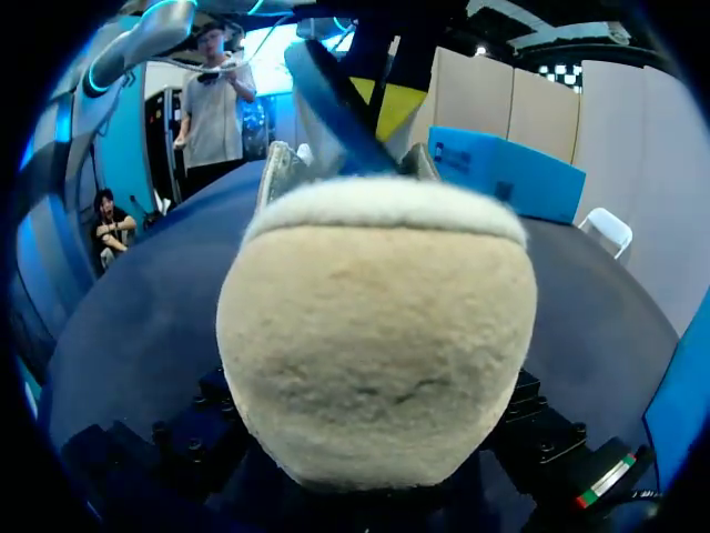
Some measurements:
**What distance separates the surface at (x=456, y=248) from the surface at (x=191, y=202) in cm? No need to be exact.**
57

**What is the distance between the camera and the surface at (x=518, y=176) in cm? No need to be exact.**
34

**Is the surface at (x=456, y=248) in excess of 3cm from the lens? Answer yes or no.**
Yes.

